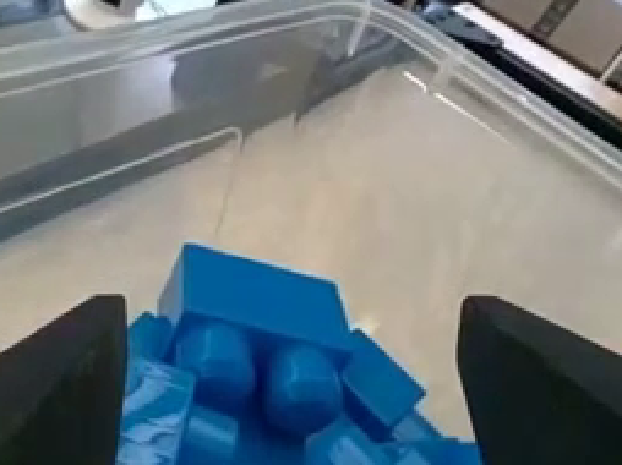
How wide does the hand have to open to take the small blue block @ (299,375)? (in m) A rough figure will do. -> Approximately 0.03 meters
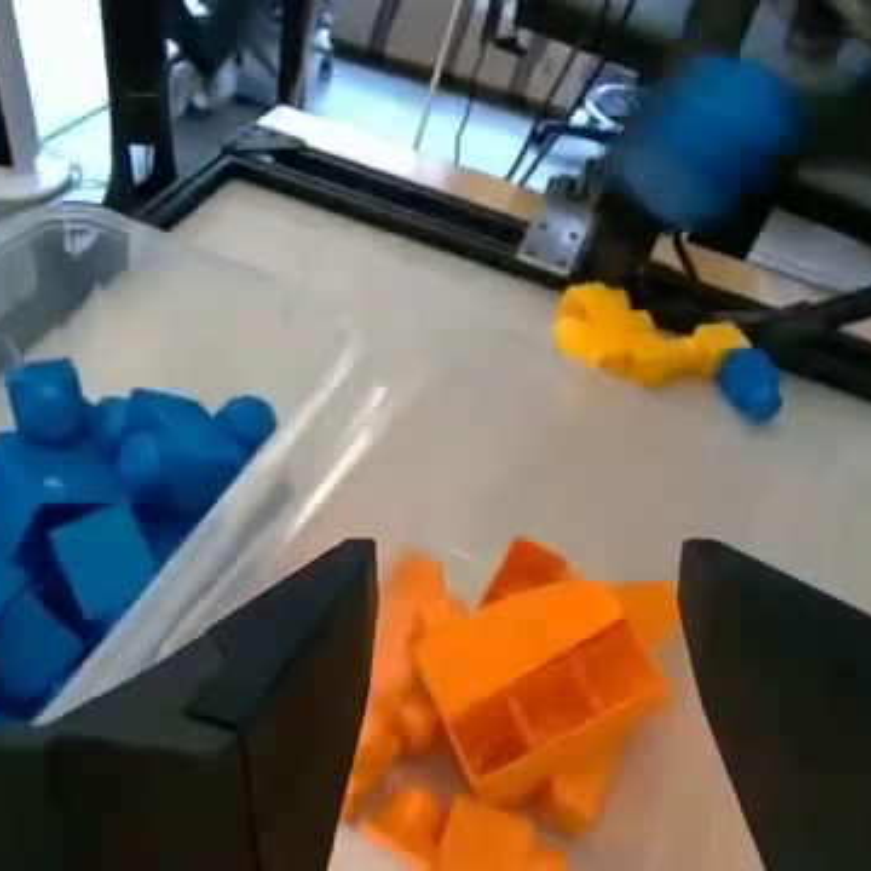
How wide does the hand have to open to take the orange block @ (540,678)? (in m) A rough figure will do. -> Approximately 0.09 meters
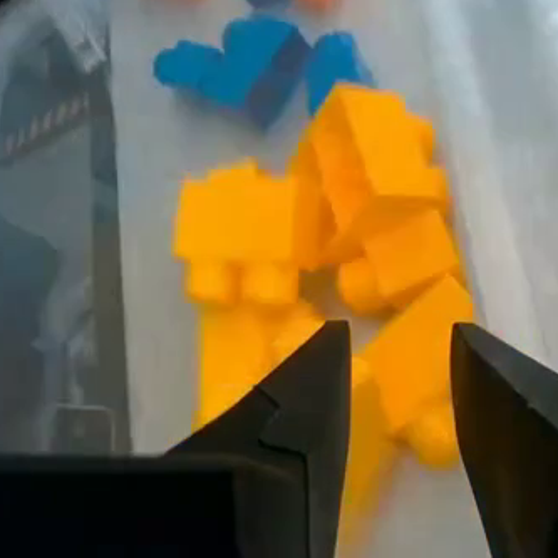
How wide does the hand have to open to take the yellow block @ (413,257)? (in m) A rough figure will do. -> Approximately 0.04 meters
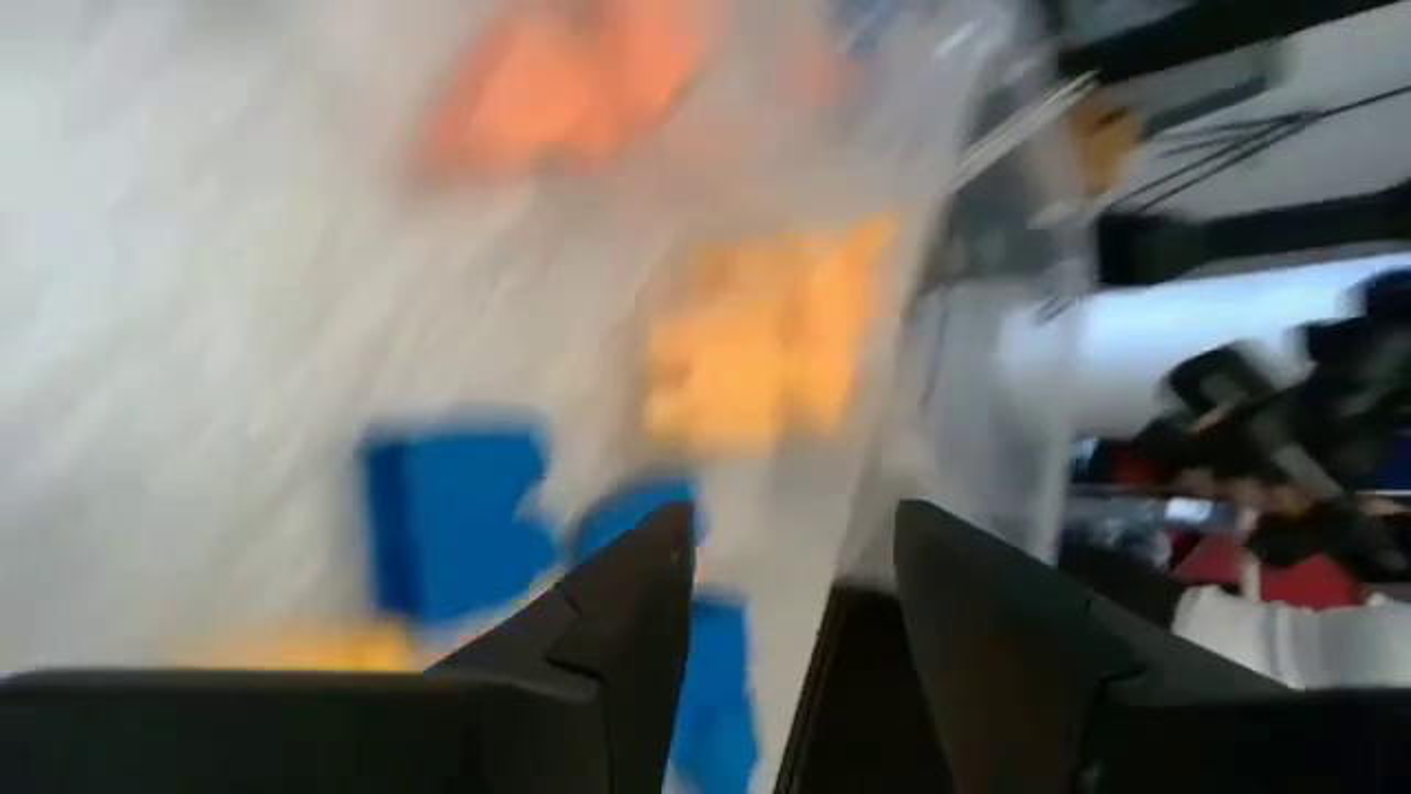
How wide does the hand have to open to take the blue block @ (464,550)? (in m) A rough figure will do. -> Approximately 0.05 meters
